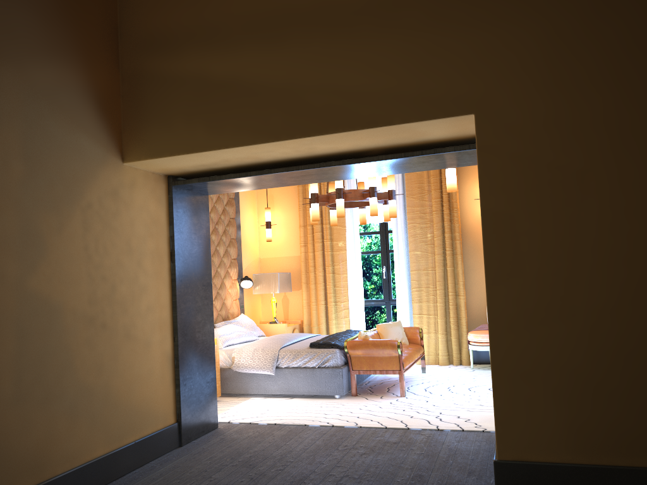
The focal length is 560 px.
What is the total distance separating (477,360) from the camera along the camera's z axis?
785 centimetres

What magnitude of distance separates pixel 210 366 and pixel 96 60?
2.64 metres

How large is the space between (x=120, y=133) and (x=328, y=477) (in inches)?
110

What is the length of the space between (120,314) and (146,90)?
1.62 m

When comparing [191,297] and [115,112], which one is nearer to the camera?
[115,112]

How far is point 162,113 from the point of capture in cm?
399

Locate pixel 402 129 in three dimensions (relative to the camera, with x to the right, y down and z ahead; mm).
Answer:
(498, -792, 3545)

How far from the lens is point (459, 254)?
25.6ft

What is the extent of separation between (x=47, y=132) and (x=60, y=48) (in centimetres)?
58

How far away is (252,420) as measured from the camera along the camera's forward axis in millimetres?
5188

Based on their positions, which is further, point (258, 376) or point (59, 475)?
point (258, 376)

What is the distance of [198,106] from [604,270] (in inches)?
109

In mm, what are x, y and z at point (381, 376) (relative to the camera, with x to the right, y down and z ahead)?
(741, 1570, 7180)

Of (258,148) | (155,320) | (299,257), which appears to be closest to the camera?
(258,148)

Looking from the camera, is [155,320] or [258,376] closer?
[155,320]

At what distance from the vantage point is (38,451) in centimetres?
321

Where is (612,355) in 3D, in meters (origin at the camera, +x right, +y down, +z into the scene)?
(1.56, 0.55, 3.02)

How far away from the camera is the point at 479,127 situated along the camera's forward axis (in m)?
3.28

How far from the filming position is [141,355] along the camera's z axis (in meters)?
4.14

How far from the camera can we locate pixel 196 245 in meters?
4.90

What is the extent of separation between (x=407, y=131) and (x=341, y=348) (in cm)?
309

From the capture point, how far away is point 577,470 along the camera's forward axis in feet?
9.98

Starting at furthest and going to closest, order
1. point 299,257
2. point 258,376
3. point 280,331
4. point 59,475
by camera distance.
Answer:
point 299,257 > point 280,331 > point 258,376 > point 59,475
